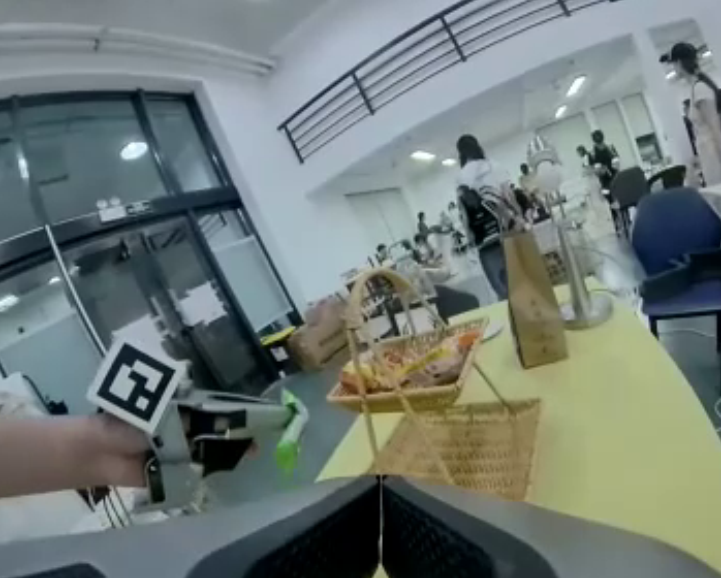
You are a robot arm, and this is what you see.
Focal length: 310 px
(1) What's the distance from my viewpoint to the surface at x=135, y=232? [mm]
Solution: 3136 mm.
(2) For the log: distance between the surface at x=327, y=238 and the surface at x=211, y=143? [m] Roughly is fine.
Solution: 2.34 m.
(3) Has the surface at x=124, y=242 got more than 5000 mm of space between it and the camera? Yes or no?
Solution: No.
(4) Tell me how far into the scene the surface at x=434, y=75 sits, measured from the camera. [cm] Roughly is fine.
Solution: 376 cm.
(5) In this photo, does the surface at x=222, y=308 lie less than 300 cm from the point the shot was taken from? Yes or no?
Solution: No.
